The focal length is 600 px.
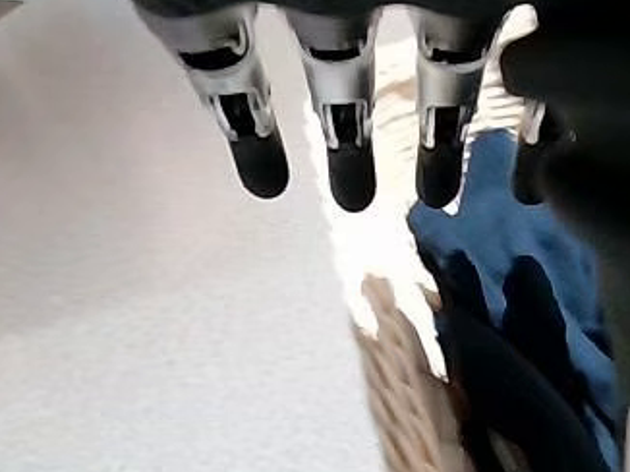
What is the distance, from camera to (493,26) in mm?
116

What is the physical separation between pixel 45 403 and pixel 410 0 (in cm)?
75.7

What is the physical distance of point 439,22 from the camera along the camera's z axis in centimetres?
12.5

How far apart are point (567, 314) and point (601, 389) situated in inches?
1.11

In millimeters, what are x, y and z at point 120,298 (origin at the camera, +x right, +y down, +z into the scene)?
(-256, 86, 824)

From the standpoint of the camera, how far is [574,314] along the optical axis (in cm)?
19.1

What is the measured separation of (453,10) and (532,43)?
0.72 inches

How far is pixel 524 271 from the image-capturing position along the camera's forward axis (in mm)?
199

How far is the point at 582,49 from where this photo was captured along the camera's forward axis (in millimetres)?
56

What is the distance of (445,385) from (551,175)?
0.475ft

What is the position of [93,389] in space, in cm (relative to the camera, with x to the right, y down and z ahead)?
(-26.2, 18.3, 71.9)

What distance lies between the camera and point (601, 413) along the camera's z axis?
0.17 metres

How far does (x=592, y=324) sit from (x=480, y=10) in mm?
142

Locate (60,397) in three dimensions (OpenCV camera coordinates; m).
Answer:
(-0.302, 0.193, 0.722)

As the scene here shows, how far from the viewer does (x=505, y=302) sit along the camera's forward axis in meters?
0.20

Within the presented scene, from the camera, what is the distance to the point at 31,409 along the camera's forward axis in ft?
2.35

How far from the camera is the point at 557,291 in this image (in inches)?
7.75

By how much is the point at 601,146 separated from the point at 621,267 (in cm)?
1.1
